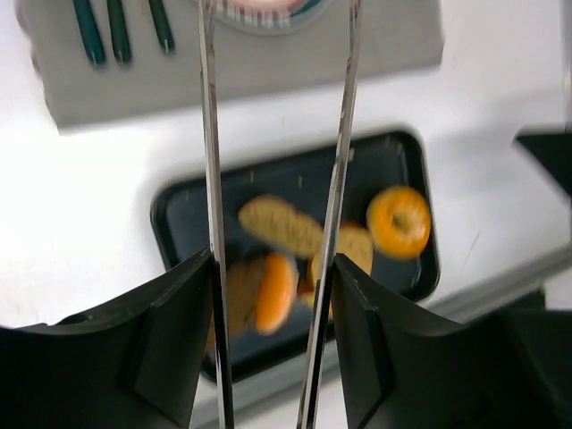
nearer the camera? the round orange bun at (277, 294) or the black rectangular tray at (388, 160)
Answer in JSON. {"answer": "round orange bun"}
